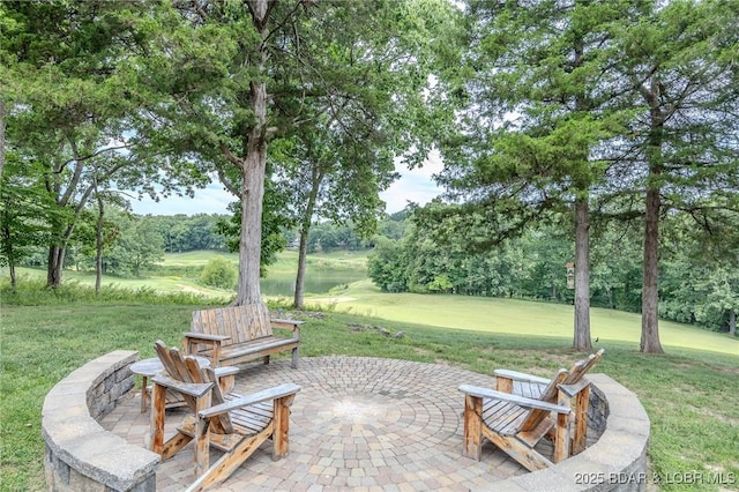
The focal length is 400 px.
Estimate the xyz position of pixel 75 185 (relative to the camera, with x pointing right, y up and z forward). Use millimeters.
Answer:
(-9520, 1964, 12883)

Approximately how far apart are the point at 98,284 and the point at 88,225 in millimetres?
2287

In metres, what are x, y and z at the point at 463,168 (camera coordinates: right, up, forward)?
(1.76, 1.46, 7.43)

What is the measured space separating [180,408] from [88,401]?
815 mm

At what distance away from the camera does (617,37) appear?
19.6 ft

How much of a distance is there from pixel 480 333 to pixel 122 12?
12120 mm

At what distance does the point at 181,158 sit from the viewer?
12.1 m

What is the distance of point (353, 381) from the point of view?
4.68 meters

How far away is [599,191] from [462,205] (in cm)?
290

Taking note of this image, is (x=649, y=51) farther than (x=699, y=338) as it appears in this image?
No

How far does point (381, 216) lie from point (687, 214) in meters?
8.04

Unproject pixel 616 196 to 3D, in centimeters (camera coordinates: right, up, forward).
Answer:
(504, 100, 812)

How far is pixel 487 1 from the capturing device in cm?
778

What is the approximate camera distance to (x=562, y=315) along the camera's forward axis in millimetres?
22781

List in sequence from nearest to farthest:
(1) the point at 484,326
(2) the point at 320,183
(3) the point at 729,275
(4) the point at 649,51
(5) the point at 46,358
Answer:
(5) the point at 46,358 < (4) the point at 649,51 < (2) the point at 320,183 < (1) the point at 484,326 < (3) the point at 729,275

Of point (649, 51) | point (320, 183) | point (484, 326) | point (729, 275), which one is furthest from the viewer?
point (729, 275)

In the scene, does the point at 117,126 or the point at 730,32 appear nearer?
the point at 730,32

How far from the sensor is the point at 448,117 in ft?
27.8

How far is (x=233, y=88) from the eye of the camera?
6355 millimetres

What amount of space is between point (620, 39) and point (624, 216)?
391 centimetres

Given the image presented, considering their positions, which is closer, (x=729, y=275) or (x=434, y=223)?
(x=434, y=223)

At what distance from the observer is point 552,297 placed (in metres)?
38.9

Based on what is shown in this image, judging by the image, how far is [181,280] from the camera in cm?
3381
